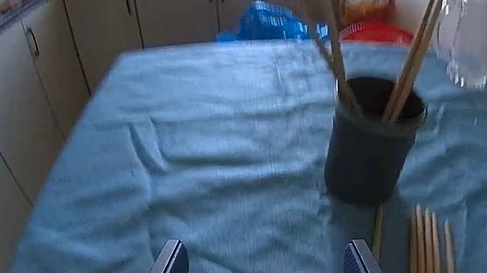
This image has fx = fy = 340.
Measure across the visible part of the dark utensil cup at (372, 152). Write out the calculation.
Actual span ≈ 12.1 cm
Opposite edges: (364, 205), (385, 79)
Apparent span = sqrt((385 - 364)^2 + (205 - 79)^2) = 128 px
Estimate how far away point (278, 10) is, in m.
0.93
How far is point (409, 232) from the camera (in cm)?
28.9
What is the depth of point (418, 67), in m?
0.28
